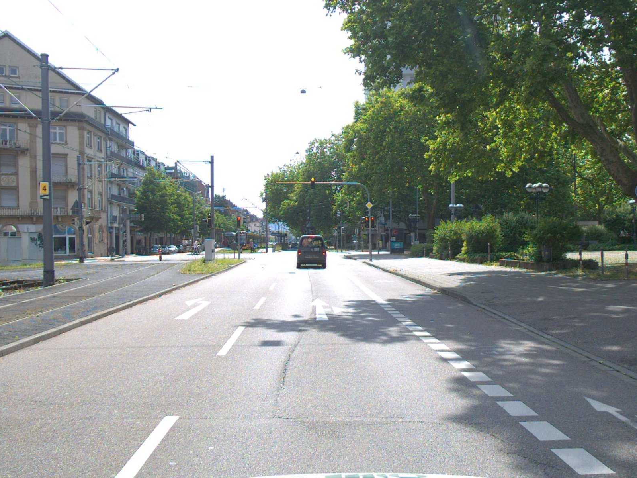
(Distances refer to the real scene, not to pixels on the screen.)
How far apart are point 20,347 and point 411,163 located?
60.6 m

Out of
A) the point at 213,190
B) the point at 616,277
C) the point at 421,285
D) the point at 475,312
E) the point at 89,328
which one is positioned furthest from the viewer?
the point at 213,190

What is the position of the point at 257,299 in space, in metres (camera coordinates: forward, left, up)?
(16.96, 1.60, -1.52)

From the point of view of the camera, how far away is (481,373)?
7360mm

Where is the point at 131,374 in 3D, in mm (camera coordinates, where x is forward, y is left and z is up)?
(7360, 2118, -1458)

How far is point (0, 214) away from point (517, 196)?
56.1 meters

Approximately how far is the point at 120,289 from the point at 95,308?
631 centimetres

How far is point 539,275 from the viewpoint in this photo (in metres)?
22.5

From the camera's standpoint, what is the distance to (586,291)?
16583 millimetres

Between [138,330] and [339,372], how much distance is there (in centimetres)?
494

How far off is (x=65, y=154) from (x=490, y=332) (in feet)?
240

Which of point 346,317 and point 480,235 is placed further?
point 480,235

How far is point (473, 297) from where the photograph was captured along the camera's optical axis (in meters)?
16.7

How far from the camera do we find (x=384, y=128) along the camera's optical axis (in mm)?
60529

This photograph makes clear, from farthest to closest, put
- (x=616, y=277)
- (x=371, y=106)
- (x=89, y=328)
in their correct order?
(x=371, y=106)
(x=616, y=277)
(x=89, y=328)

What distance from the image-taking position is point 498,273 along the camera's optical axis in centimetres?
2494

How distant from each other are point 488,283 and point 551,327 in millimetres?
9900

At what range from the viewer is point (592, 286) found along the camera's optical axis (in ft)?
57.6

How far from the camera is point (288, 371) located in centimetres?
749

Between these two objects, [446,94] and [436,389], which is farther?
[446,94]

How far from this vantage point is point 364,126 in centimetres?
6322

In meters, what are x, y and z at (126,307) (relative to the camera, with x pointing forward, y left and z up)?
(14.31, 4.21, -1.43)
